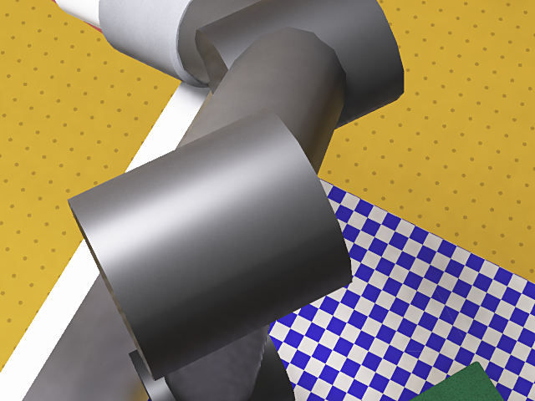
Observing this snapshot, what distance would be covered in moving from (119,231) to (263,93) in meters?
0.136

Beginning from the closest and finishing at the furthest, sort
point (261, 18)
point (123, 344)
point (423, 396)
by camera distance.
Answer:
point (261, 18), point (123, 344), point (423, 396)

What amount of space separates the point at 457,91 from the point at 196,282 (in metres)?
1.485

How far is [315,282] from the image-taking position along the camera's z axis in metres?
0.490

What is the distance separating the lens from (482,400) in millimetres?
993

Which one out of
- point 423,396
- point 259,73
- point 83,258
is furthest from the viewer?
point 423,396

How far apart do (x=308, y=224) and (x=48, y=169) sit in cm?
142.0

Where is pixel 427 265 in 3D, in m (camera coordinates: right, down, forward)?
(0.142, 0.057, 1.071)

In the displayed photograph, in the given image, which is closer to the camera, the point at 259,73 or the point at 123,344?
the point at 259,73

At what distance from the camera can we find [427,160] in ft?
6.102

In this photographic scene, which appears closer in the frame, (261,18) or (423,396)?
(261,18)

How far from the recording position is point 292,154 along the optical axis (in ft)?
1.577

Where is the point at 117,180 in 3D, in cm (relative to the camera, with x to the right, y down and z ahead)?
(-6.2, -0.8, 49.6)

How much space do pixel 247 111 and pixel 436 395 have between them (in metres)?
0.506

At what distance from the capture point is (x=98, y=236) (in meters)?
0.468

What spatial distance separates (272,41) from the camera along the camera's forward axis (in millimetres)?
639

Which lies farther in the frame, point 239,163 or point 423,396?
point 423,396

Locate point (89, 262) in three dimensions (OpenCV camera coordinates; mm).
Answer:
(-110, 39, 749)

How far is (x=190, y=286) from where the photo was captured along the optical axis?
468 mm

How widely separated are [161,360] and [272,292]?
5.2 cm

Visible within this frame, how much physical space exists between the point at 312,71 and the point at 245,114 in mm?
79

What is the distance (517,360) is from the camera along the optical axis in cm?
104.0

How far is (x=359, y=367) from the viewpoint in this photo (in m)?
1.037
